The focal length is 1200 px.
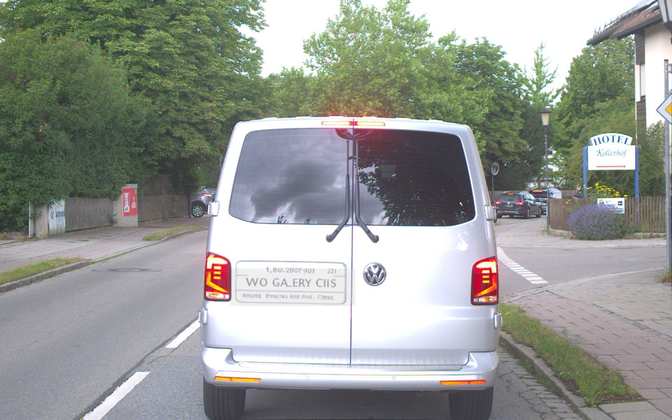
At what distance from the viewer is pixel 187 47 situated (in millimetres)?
44900

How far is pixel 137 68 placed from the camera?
44.4 metres

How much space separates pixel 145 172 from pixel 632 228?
776 inches

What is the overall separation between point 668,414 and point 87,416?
3.89 metres

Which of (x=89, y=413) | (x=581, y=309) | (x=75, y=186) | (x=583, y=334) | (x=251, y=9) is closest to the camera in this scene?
(x=89, y=413)

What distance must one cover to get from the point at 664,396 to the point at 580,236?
995 inches

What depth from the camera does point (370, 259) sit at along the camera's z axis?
6978mm

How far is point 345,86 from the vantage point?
258 ft

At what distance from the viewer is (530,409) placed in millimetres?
8466

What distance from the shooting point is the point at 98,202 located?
39080 mm

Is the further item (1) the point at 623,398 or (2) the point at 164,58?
(2) the point at 164,58

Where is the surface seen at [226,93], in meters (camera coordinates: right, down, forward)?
(-4.14, -4.27, 46.10)

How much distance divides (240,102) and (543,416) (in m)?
39.0

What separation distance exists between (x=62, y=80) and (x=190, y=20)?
16692 millimetres

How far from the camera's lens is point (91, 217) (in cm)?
3798

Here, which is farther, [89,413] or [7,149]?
[7,149]

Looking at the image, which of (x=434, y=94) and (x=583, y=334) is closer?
(x=583, y=334)

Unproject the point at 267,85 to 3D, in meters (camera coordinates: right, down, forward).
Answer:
(-2.64, -4.76, 47.61)

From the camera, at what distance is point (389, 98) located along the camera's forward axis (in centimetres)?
7782

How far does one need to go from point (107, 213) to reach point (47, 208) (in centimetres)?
699

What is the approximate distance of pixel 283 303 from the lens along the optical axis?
697 cm

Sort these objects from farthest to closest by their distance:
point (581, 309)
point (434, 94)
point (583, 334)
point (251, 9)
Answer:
point (434, 94)
point (251, 9)
point (581, 309)
point (583, 334)

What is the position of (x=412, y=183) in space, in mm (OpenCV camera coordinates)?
(460, -129, 7029)
